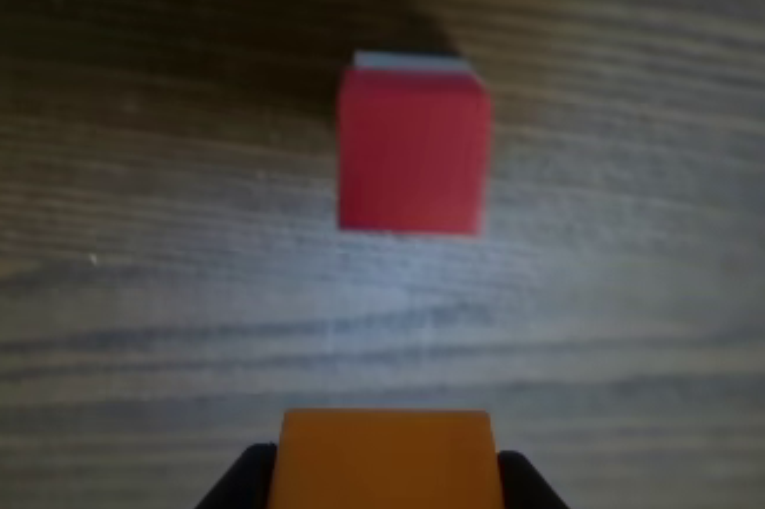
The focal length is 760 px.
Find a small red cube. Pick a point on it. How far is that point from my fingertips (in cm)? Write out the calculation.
Where the fingertips would meet: pixel (377, 499), depth: about 9.6 cm
Small red cube: pixel (416, 106), depth: about 12.8 cm
Ahead = object depth - fingertip depth = 12.8 - 9.6 = 3.2 cm
Right of the fingertips: about 0.7 cm
Down from the fingertips: about -5.4 cm
Distance = sqrt(ahead^2 + right^2 + down^2) = sqrt(3.2^2 + 0.7^2 + (-5.4)^2) = 6.3 cm
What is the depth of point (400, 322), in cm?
20.1
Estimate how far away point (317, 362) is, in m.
0.20
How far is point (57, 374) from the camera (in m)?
0.20
